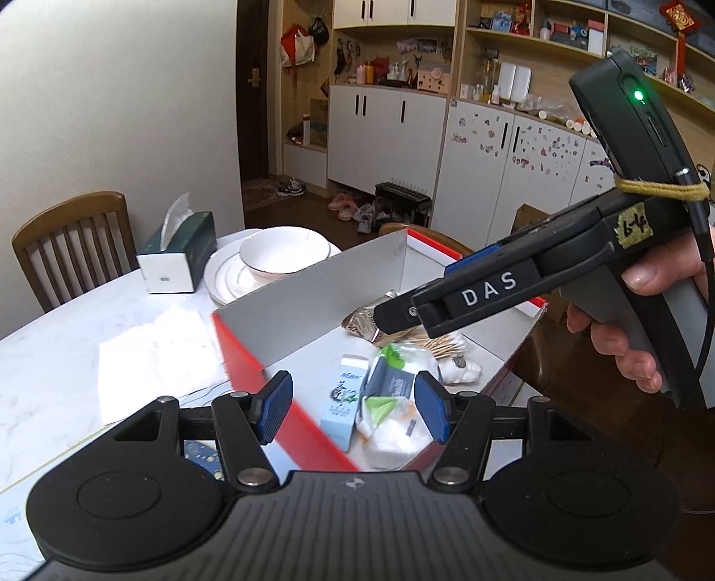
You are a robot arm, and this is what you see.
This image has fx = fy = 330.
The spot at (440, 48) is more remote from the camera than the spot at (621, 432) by 68.5cm.
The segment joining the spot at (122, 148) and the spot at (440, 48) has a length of 205.3cm.
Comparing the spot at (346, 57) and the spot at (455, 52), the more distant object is the spot at (346, 57).
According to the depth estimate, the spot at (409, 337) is 38.7cm from the camera.
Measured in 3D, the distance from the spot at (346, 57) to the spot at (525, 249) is 270.1cm.
